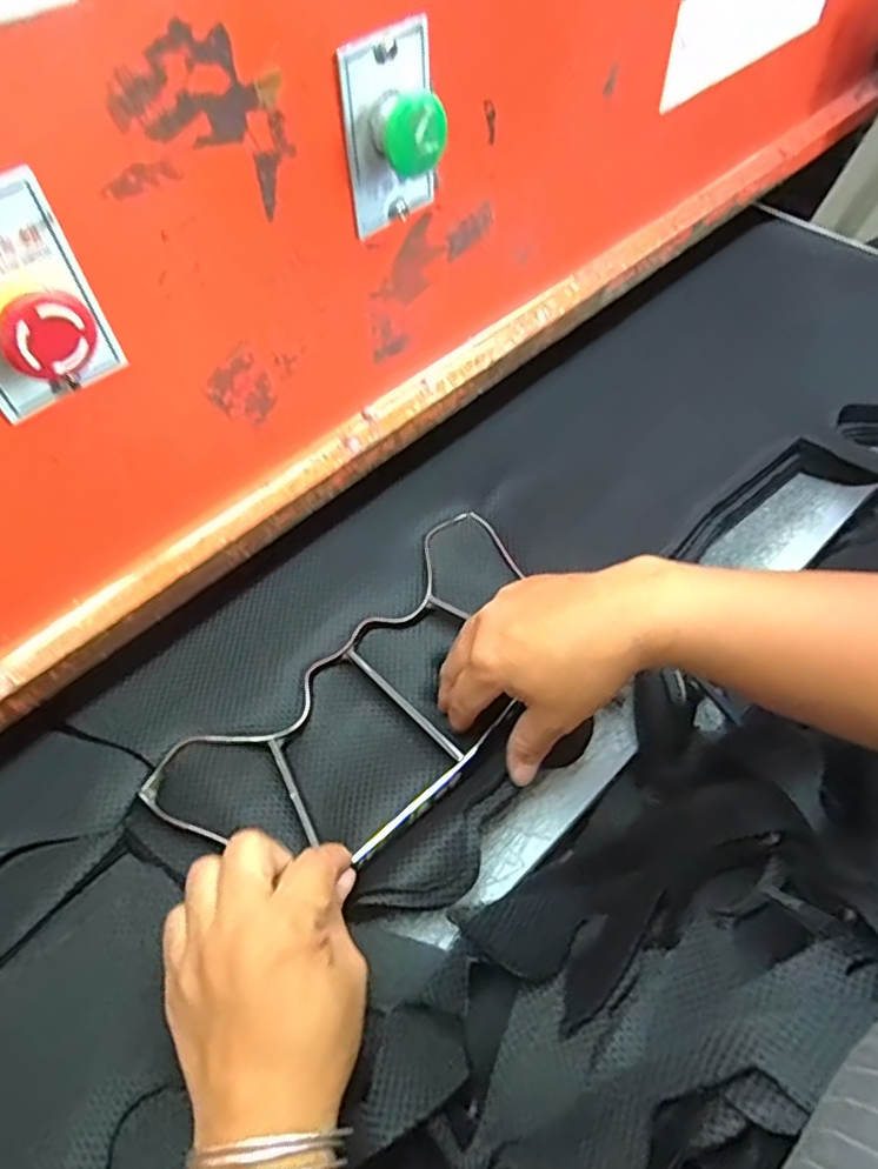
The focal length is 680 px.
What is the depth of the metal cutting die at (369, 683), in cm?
42.5
